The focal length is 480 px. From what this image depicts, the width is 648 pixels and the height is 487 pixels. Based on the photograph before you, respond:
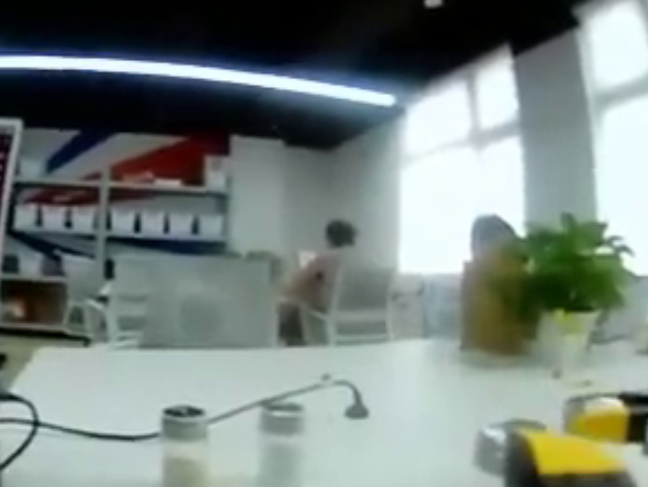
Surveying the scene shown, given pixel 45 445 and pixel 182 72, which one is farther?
pixel 182 72

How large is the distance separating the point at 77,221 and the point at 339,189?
3.163m

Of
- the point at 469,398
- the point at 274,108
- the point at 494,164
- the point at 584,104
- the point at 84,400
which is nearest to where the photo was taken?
the point at 84,400

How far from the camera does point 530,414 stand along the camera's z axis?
68.3 cm

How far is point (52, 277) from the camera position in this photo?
4391 millimetres

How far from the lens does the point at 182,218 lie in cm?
503.3

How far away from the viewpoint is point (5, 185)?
351 mm

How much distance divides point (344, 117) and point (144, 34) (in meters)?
2.698

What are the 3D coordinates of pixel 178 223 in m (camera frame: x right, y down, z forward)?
(-1.607, -0.223, 5.007)

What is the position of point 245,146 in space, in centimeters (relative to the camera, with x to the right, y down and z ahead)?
(-93.6, -116.8, 553.0)

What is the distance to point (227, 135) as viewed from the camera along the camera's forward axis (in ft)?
18.027

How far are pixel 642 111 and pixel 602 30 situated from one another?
2.016 ft

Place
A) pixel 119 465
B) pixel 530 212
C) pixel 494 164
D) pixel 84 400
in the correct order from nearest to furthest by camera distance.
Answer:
pixel 119 465, pixel 84 400, pixel 530 212, pixel 494 164

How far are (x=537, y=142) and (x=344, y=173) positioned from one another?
3.036m

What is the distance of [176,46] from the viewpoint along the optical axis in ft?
11.371

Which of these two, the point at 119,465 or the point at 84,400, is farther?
the point at 84,400

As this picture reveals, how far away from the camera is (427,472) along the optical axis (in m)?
0.489

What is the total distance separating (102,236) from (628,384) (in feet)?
15.971

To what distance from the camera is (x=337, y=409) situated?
733 mm

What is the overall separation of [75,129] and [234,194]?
208.8cm

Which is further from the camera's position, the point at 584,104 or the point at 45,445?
the point at 584,104

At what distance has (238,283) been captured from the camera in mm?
1684

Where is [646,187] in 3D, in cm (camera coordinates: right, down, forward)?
(189.5, -30.3, 223.8)
